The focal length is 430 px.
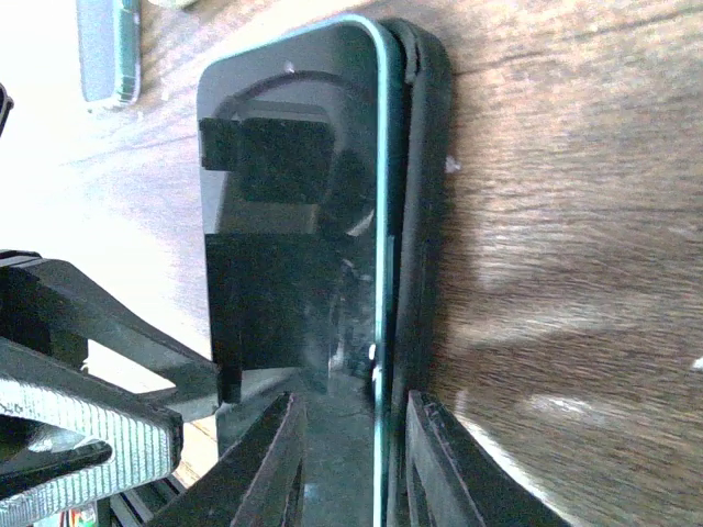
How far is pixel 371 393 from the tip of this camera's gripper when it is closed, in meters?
0.010

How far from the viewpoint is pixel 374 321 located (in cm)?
10.0

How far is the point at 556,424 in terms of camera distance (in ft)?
0.281

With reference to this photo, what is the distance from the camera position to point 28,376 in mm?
100

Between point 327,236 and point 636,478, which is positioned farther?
point 327,236

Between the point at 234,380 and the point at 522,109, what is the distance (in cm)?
11.0

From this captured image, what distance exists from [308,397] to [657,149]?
9.6cm

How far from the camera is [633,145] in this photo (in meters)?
0.072

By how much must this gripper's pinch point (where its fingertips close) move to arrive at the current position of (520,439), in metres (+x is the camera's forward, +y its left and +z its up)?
(-0.004, -0.035, -0.003)

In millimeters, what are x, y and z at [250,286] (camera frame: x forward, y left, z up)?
(126, 29, -7)

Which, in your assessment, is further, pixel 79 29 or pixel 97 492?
pixel 79 29

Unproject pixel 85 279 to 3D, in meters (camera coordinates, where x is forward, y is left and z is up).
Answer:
(0.147, 0.092, -0.006)

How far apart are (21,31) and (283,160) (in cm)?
48.6

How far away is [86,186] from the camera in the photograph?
0.310 m

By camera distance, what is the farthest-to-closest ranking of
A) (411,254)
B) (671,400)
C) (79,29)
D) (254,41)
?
1. (79,29)
2. (254,41)
3. (411,254)
4. (671,400)

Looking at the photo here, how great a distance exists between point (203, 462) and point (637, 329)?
19.9cm

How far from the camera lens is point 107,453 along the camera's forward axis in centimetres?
10.9

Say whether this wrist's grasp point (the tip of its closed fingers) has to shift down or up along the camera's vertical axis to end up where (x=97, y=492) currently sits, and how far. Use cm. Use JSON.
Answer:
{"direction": "down", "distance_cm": 2.4}

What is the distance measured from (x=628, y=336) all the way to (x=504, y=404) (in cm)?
3.0

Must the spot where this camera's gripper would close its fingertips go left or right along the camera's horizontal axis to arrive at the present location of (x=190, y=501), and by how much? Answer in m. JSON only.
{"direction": "left", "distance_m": 0.022}

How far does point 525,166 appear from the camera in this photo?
8.6 cm

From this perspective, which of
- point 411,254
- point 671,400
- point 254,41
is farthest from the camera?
point 254,41

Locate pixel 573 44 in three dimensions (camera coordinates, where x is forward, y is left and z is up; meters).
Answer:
(0.077, -0.041, 0.040)

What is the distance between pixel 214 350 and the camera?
0.459 feet

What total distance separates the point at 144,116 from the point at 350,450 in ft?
0.650

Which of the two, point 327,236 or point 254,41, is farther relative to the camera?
point 254,41

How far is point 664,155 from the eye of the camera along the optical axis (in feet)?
0.228
